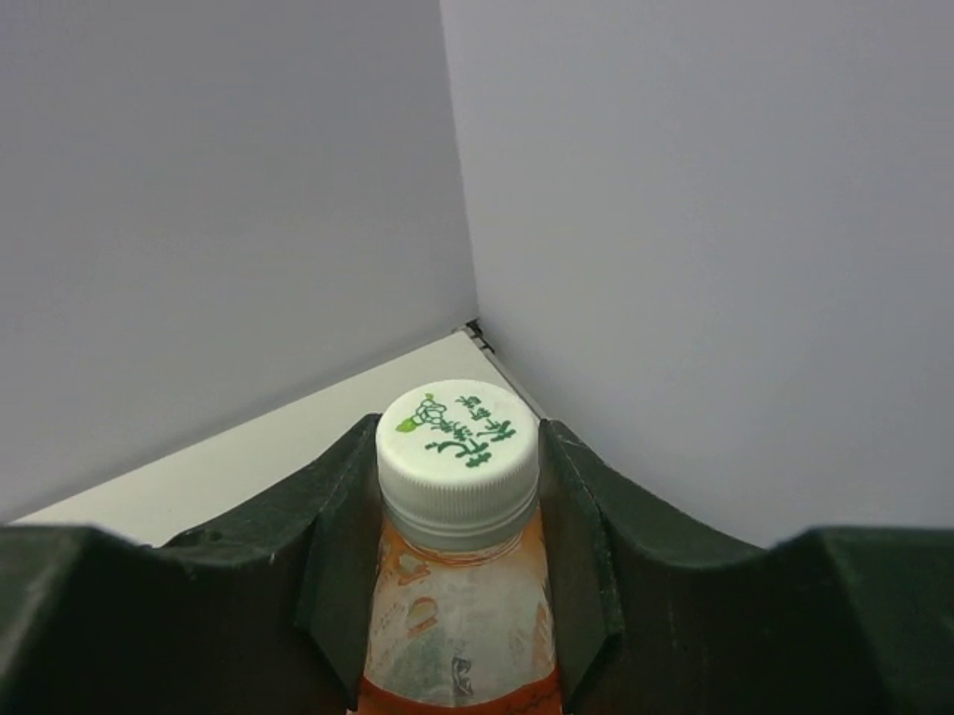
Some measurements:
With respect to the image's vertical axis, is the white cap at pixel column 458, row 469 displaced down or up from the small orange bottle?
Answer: up
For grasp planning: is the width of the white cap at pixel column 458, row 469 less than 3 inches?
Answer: yes
